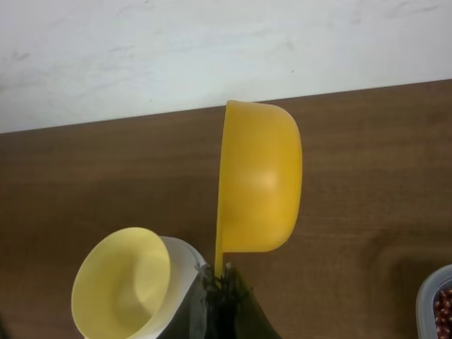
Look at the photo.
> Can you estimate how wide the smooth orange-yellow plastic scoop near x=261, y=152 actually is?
3 centimetres
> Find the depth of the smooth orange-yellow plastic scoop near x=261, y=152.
10 centimetres
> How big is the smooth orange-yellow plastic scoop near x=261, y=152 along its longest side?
5 centimetres
